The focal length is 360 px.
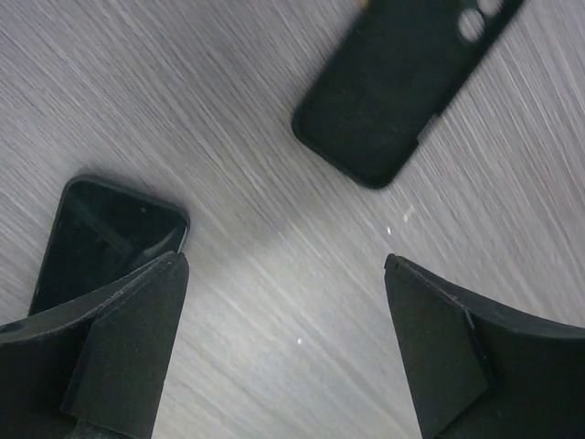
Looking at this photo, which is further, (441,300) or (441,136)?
(441,136)

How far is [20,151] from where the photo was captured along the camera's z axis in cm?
19.4

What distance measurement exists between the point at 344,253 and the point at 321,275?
0.071 feet

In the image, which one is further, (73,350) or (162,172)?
(162,172)

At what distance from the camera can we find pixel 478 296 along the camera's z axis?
0.100 metres

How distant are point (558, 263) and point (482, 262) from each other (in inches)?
2.67

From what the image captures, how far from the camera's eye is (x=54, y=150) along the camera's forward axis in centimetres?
19.7

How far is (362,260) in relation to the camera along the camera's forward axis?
0.248m

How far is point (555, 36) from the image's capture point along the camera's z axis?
228 millimetres

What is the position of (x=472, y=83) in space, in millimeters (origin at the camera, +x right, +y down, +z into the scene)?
(114, -88, 227)

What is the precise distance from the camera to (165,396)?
0.826ft

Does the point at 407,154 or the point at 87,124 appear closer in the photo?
the point at 87,124

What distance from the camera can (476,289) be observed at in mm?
272

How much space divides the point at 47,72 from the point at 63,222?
3.15 inches

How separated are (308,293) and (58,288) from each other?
0.154 m

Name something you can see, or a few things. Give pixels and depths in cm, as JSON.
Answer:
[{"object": "phone case", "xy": [403, 91], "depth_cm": 21.5}]

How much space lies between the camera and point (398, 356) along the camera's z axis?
27.6 centimetres

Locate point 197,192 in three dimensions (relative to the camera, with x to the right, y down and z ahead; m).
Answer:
(-0.058, -0.017, 0.217)
